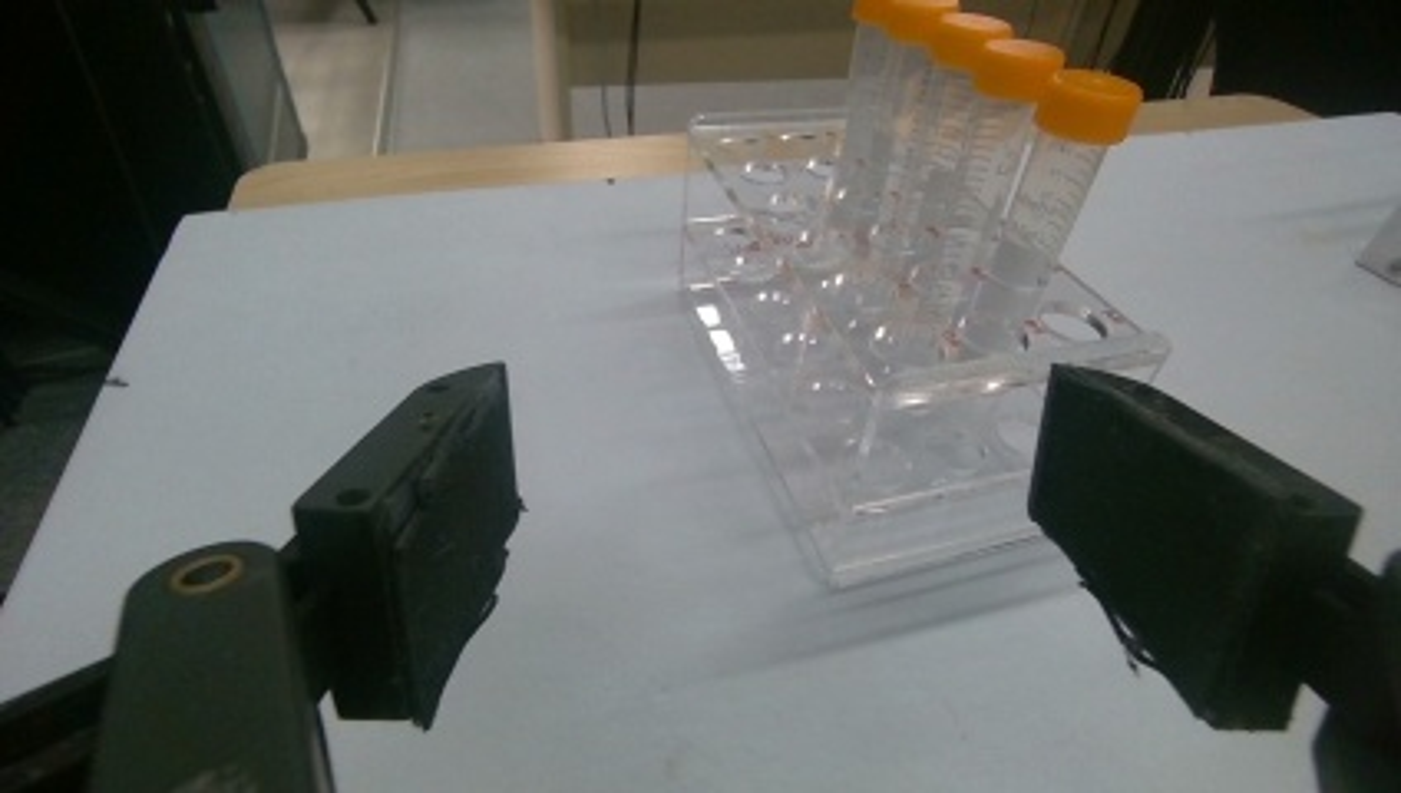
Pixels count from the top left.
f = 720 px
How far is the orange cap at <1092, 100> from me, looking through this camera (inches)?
The distance from the camera to the orange cap at <1092, 100> is 6.3 in.
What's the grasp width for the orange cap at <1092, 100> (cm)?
The orange cap at <1092, 100> is roughly 2.0 cm across.
